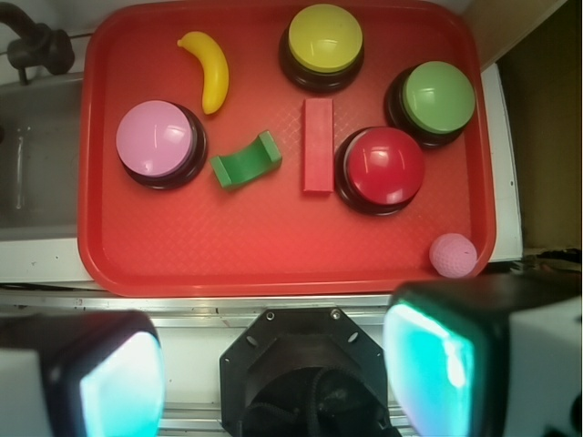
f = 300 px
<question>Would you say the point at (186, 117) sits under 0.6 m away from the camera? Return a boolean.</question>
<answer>true</answer>
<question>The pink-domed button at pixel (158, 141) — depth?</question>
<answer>27.0 cm</answer>
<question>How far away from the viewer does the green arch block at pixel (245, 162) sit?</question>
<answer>28.8 cm</answer>
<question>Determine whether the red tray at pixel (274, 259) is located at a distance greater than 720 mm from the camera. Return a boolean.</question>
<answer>false</answer>
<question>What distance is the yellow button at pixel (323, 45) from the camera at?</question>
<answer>27.4 cm</answer>
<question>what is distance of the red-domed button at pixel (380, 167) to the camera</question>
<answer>26.9 cm</answer>
